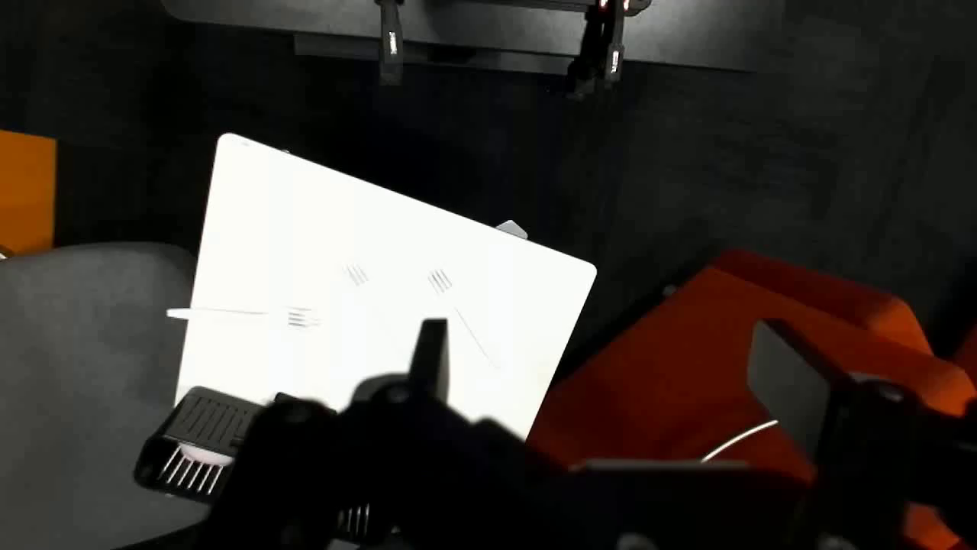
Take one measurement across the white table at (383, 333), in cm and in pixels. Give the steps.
True size ≈ 44.2 cm
Edges: (197, 266), (545, 391)
Apparent size = sqrt((545 - 197)^2 + (391 - 266)^2) = 370 px
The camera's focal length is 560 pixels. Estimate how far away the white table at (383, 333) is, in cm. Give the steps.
Distance = focal length * true size / apparent size = 560 * 44.2 / 370 = 66.9 cm
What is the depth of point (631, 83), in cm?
151.9
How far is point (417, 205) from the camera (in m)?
0.65
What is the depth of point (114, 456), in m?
0.84
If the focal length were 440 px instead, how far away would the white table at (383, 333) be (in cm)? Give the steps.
Distance = focal length * true size / apparent size = 440 * 44.2 / 370 = 52.6 cm
